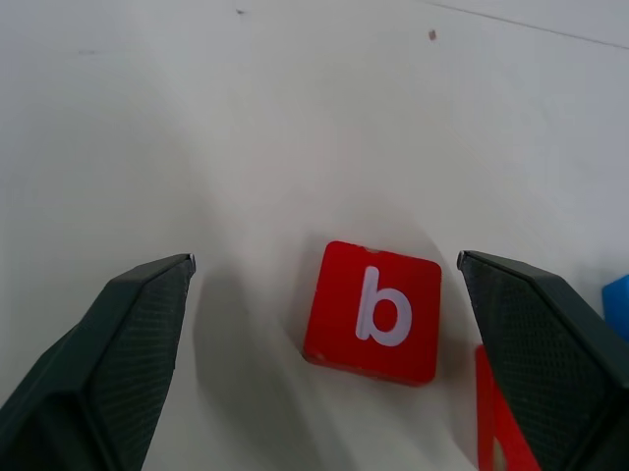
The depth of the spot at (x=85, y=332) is 6 cm.
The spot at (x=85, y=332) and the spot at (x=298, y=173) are 8 cm apart.
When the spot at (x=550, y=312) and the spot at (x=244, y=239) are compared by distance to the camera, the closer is the spot at (x=550, y=312).
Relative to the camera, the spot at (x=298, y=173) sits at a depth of 12 cm.
